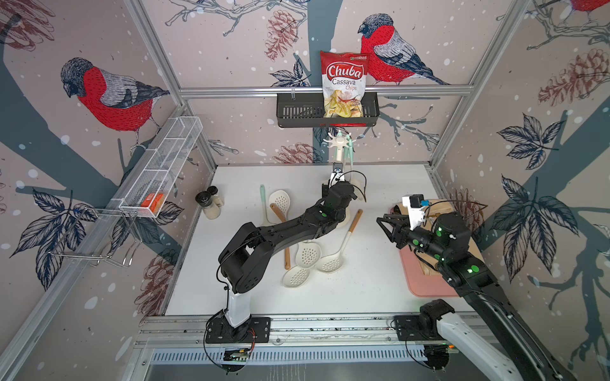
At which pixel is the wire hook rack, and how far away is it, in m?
(99, 235), 0.573 m
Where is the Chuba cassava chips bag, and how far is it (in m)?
(344, 75), 0.830 m
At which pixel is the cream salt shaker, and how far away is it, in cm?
(218, 201), 103.2 cm
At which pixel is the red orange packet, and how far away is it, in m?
(154, 201), 0.668 m
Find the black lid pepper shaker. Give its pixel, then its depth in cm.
(203, 198), 95.7 cm
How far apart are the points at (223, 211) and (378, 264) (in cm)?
69.6
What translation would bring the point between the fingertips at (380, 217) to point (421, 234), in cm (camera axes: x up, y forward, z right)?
-2.8, -10.2, 7.5
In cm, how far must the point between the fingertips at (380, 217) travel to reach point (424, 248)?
15.0
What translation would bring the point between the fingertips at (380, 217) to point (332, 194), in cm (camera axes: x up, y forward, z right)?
7.5, -6.5, -15.2
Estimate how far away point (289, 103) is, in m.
0.940
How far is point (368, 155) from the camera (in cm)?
125.1
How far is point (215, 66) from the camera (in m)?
0.903
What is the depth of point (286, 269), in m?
0.874
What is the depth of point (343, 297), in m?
0.830
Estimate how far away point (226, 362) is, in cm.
70.7
